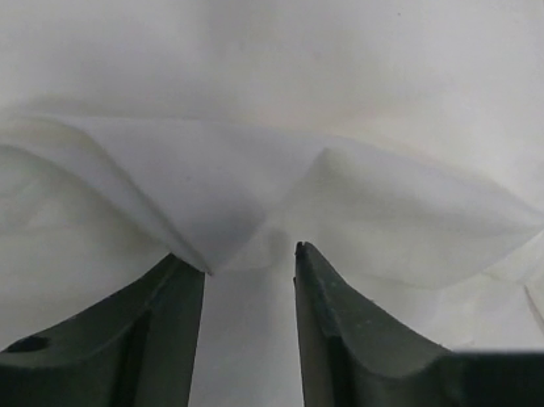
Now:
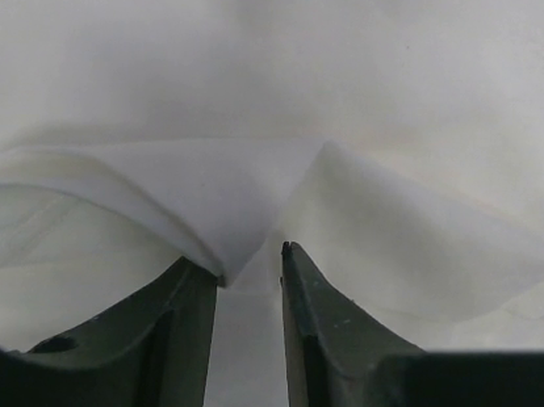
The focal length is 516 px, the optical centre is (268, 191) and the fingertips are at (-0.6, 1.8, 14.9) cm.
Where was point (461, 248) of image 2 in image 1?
[447, 219]
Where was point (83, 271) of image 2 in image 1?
[79, 242]
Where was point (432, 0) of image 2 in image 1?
out of view
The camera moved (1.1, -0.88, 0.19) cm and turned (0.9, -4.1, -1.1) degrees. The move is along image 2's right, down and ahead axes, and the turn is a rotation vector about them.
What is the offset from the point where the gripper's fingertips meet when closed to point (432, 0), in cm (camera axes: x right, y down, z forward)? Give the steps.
In image 1: out of view, so can't triangulate
Depth by eye ≈ 15.8 cm
Right of the camera = (x - centre x) × depth / focal length = (432 - 268) × 15.8 / 516 = 5.0 cm
Down from the camera = (y - centre y) × depth / focal length = (0 - 191) × 15.8 / 516 = -5.8 cm
Offset = (right, down, depth) - fingertips = (5.0, -5.8, 15.8) - (-0.6, 1.8, 14.9) = (5.6, -7.6, 0.9) cm
Between the fingers? no
